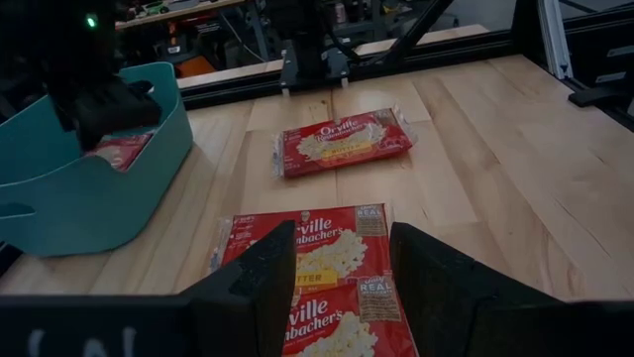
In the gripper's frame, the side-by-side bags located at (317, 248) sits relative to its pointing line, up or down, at 10.2 cm down.
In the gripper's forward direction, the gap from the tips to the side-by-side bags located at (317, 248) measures 15.8 cm.
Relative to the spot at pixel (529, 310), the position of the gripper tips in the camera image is higher.
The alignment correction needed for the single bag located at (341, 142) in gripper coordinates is 1.7 cm right and 3.8 cm down.
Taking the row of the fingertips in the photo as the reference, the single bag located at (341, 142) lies above it.
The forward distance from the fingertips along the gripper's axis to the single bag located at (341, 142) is 30.9 cm.
